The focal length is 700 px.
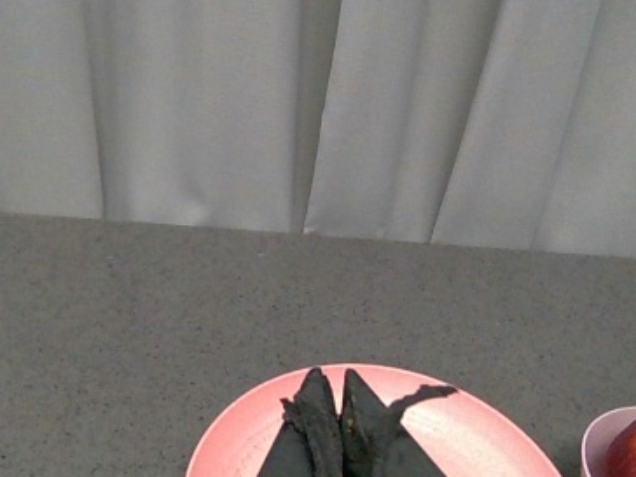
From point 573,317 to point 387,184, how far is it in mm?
206

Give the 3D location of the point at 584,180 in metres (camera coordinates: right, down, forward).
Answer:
(0.252, -0.054, 0.689)

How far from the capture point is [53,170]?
25.90 inches

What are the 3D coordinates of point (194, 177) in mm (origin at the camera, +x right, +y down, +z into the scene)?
(-120, -59, 675)

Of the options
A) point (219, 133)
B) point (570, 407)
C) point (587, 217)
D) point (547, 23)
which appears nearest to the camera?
point (570, 407)

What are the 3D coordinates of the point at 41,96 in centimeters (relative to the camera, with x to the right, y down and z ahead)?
(-25.1, -12.8, 61.7)

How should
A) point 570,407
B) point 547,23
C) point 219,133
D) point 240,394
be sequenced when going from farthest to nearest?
point 219,133 → point 547,23 → point 570,407 → point 240,394

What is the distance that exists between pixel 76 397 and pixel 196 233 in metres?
0.242

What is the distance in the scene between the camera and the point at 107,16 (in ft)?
1.965

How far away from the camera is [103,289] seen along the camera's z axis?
58.9 centimetres

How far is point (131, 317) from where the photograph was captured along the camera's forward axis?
1.837 ft

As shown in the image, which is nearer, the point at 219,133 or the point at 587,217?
the point at 219,133

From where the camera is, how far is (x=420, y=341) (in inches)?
22.69

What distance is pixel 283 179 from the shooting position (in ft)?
2.188

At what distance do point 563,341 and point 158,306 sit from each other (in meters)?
0.342

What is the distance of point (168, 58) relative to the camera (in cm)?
61.0

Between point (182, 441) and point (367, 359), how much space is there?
16.4 cm

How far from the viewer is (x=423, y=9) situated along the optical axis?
23.24 inches

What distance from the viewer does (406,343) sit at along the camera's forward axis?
1.876ft

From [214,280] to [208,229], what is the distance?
8.8 centimetres

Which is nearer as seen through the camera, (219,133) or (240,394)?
(240,394)

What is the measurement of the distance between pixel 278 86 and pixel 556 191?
0.945 feet
